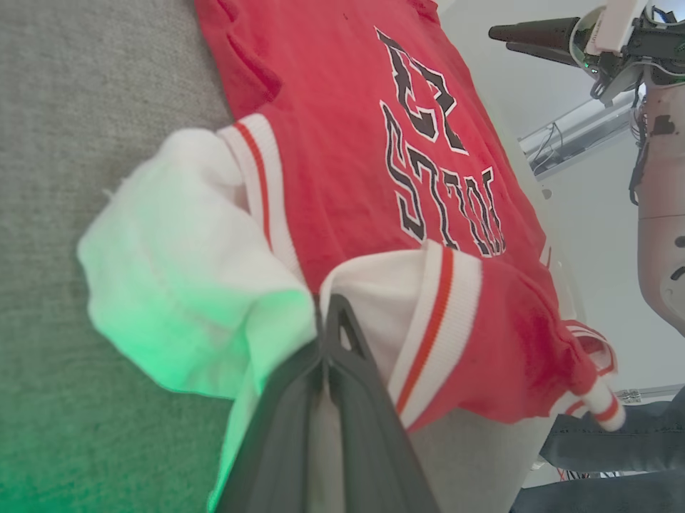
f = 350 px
Q: How far is the spot at pixel (74, 325) from where the picture was taken? In cm, please. Round it. Write numbers in words.
A: Seven centimetres.
Q: How far away does the spot at pixel (241, 110) sit from the point where this was shot? In cm, please. Round it. Write numbers in words.
A: Eleven centimetres.
Q: Estimate depth: the spot at pixel (214, 60). In cm, please. Round it. Write numbers in words.
A: Eleven centimetres.
Q: How far is the spot at pixel (140, 407) from me, looking through this camera? In cm, please. Round it. Write numbers in words.
A: Seven centimetres.
